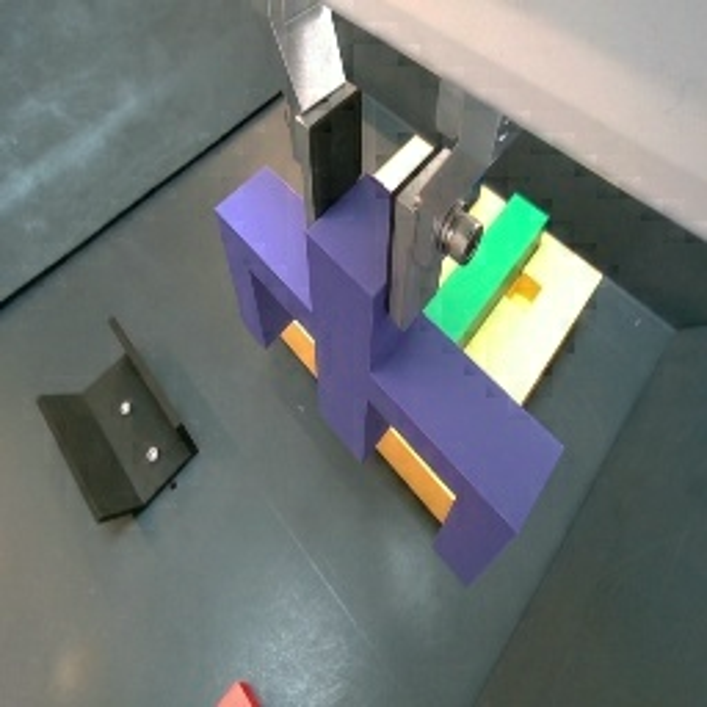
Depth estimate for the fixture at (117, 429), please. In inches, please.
16
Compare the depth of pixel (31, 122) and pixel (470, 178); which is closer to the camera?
pixel (470, 178)
